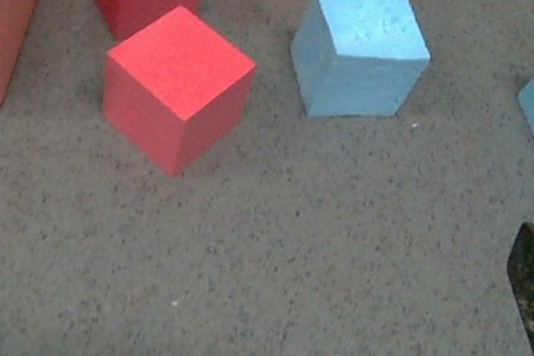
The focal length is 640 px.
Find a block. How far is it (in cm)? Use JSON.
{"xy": [175, 79], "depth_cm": 33.9}
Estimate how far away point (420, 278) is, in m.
0.354
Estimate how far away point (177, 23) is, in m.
0.363
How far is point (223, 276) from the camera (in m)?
0.338
